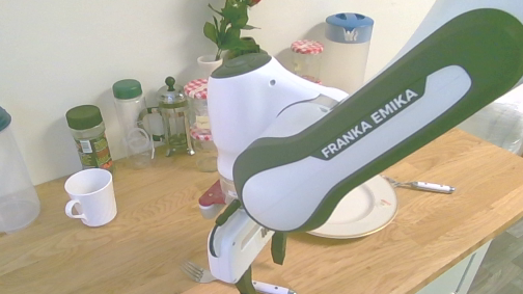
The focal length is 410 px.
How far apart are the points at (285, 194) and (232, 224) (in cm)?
16.2
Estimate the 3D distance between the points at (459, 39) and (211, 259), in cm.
35.3
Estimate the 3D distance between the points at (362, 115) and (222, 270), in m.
0.280
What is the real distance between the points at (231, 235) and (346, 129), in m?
0.223
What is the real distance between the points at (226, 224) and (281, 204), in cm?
15.2
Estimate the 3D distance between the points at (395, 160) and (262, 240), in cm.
27.6
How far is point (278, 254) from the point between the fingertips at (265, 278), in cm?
4.5
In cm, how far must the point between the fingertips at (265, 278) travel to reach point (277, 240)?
6.4
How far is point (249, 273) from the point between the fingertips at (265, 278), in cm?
8.7
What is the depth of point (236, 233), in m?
0.486
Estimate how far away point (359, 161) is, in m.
0.316
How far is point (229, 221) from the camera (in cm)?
49.4
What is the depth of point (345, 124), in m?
0.305
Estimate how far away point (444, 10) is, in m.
0.272
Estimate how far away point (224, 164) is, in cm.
48.3
